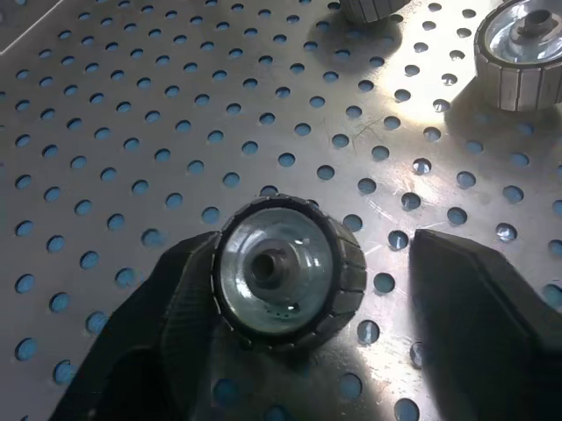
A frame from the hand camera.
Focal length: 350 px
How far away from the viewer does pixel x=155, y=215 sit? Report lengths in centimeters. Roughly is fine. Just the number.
12
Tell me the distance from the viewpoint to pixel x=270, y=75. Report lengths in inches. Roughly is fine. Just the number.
6
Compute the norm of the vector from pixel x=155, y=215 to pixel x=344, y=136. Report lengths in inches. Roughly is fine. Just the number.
3
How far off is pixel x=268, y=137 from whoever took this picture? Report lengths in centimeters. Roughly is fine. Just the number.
13
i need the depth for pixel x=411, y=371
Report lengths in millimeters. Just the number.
93
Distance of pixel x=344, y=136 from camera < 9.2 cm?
no
